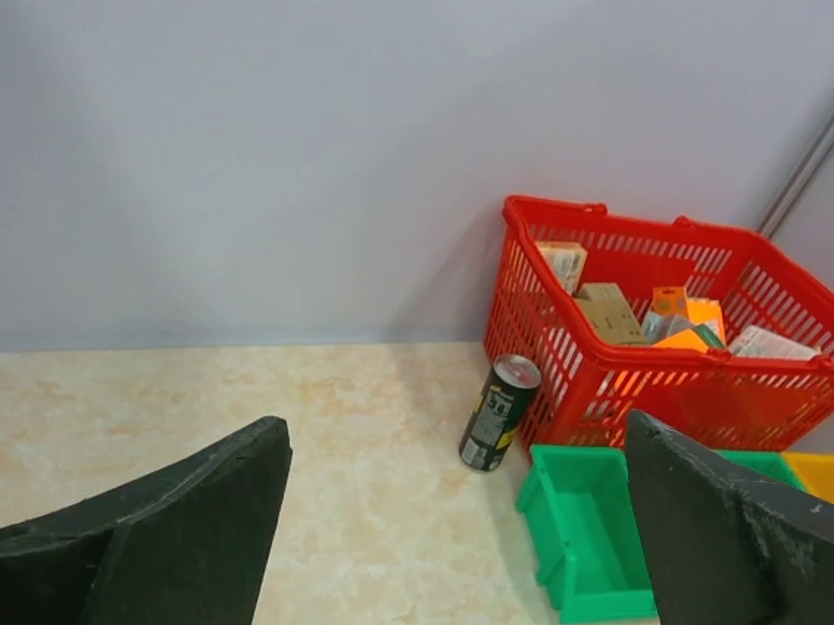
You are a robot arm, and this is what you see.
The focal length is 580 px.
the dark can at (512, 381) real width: 51 mm.
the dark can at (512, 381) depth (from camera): 618 mm.
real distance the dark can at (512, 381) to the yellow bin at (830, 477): 517 mm.
